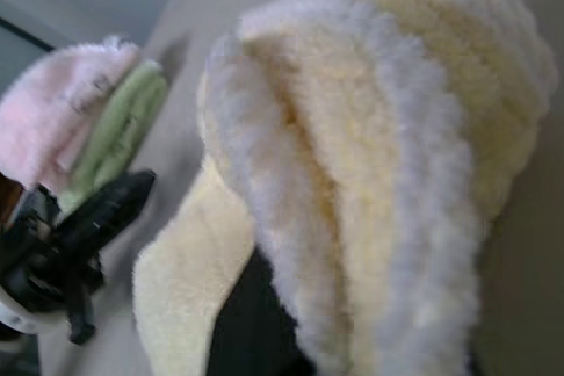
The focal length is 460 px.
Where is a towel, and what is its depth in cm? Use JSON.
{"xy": [43, 118], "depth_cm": 41.6}
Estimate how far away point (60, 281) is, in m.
0.283
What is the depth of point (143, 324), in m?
0.148
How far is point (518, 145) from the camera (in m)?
0.085
